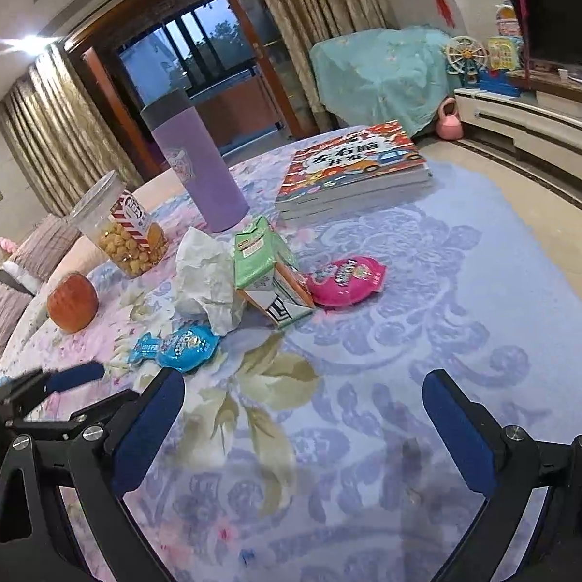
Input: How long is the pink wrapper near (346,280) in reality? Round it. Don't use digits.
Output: five centimetres
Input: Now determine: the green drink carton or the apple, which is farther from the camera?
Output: the apple
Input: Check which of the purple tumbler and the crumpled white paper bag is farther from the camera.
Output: the purple tumbler
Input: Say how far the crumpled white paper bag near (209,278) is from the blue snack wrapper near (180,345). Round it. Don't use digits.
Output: six centimetres
